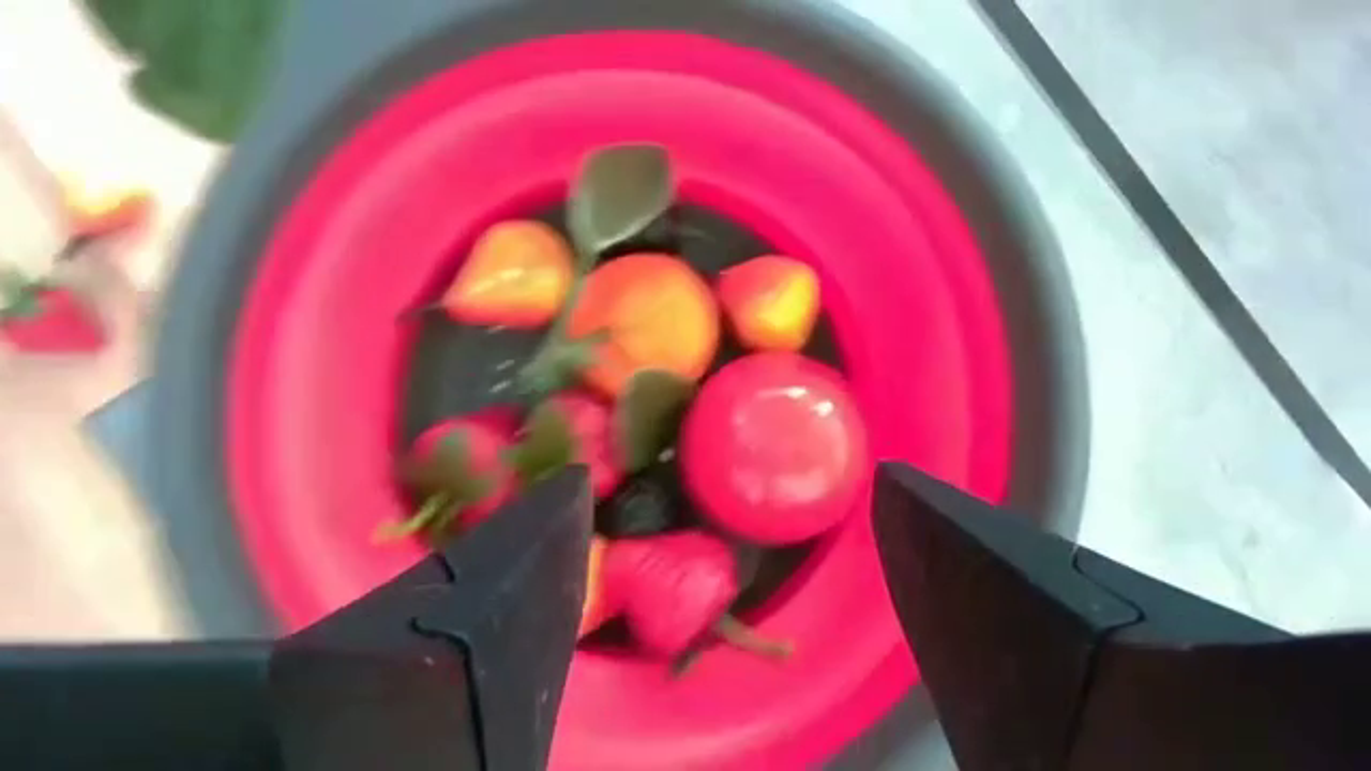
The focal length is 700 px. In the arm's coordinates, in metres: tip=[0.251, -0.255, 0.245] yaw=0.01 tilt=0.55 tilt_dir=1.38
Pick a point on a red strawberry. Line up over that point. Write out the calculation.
Red strawberry: pixel (669, 570)
Where the gripper would land: (678, 504)
Offset right in the image ≈ -0.003 m
Offset up in the image ≈ -0.017 m
Image right, in the arm's axes = (cos(yaw), sin(yaw)) = (cos(0.01), sin(0.01)) = (1.000, 0.010)
Image up, in the arm's axes = (-sin(yaw), cos(yaw)) = (-0.010, 1.000)
Move = offset right × image right + offset up × image up = -0.003 × (1.000, 0.010) + (-0.017) × (-0.010, 1.000) = (-0.003, -0.017) m
Target = tip + move = (0.251, -0.255) + (-0.003, -0.017) = (0.248, -0.272) m
Length of the move = √((-0.003)² + (-0.017)²) = 0.017 m
Lined up before moving (within 0.02 m)? 0.017 < 0.02, so yes
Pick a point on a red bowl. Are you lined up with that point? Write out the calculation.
Red bowl: pixel (793, 161)
Where the gripper would land: (678, 504)
Offset right in the image ≈ 0.029 m
Offset up in the image ≈ 0.095 m
Image right, in the arm's axes = (cos(yaw), sin(yaw)) = (cos(0.01), sin(0.01)) = (1.000, 0.010)
Image up, in the arm's axes = (-sin(yaw), cos(yaw)) = (-0.010, 1.000)
Move = offset right × image right + offset up × image up = 0.029 × (1.000, 0.010) + 0.095 × (-0.010, 1.000) = (0.028, 0.095) m
Target = tip + move = (0.251, -0.255) + (0.028, 0.095) = (0.279, -0.160) m
Length of the move = √(0.028² + 0.095²) = 0.099 m
Lined up (within 0.02 m)? 0.099 ≥ 0.02, so no
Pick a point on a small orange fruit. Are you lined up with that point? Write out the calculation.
Small orange fruit: pixel (510, 285)
Where the gripper would land: (678, 504)
Offset right in the image ≈ -0.048 m
Offset up in the image ≈ 0.059 m
Image right, in the arm's axes = (cos(yaw), sin(yaw)) = (cos(0.01), sin(0.01)) = (1.000, 0.010)
Image up, in the arm's axes = (-sin(yaw), cos(yaw)) = (-0.010, 1.000)
Move = offset right × image right + offset up × image up = -0.048 × (1.000, 0.010) + 0.059 × (-0.010, 1.000) = (-0.049, 0.059) m
Target = tip + move = (0.251, -0.255) + (-0.049, 0.059) = (0.202, -0.196) m
Length of the move = √((-0.049)² + 0.059²) = 0.077 m
Lined up (within 0.02 m)? 0.077 ≥ 0.02, so no
